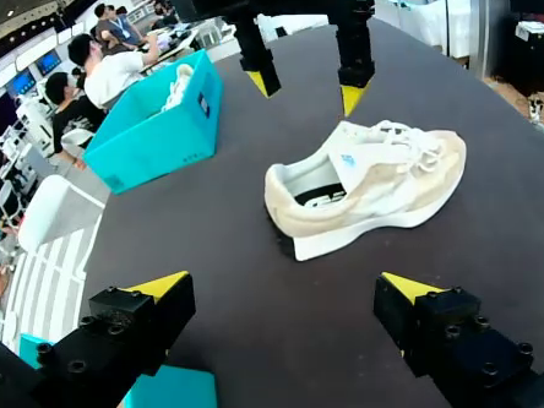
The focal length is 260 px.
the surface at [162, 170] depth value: 21 in
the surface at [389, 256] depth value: 11 in
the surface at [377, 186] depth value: 10 in
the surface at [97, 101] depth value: 51 in
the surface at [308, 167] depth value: 12 in
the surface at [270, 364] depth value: 10 in
